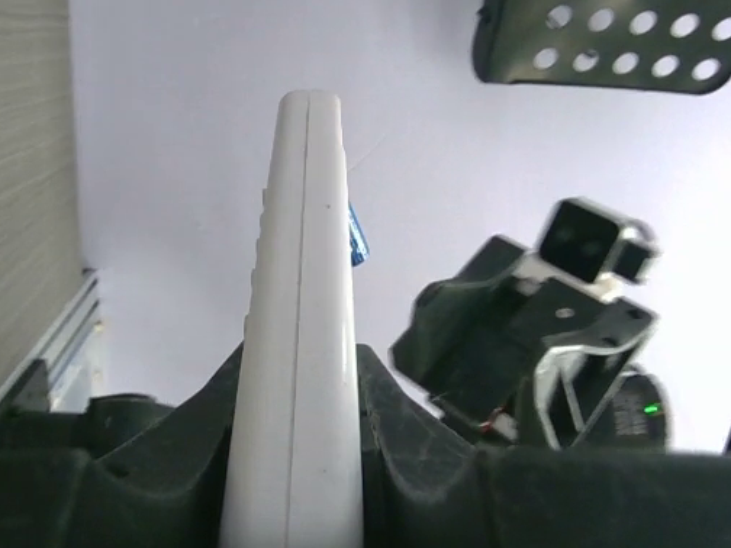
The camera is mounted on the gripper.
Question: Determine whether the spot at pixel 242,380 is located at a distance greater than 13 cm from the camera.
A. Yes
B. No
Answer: B

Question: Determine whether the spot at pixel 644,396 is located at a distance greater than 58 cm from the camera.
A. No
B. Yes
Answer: A

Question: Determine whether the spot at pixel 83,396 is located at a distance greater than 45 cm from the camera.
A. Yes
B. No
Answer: A

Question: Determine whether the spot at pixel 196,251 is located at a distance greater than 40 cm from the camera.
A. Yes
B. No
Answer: A

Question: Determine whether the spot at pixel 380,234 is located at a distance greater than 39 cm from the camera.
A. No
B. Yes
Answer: B

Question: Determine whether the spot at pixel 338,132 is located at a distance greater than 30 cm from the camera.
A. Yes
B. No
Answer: B

